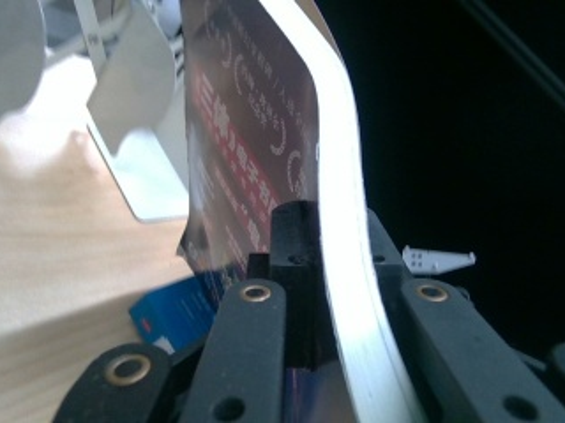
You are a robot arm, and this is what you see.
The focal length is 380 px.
Query: From the camera, how far is the spot at (67, 298)? In cm, please.
Result: 29.2 cm
Query: Would you say the spot at (352, 51) is behind the spot at (113, 325), depth-wise, from the camera's view? (Y/N)
Result: Y
Query: Give the depth of the spot at (129, 247) relative to the camera. In cm, please.
Result: 35.9 cm
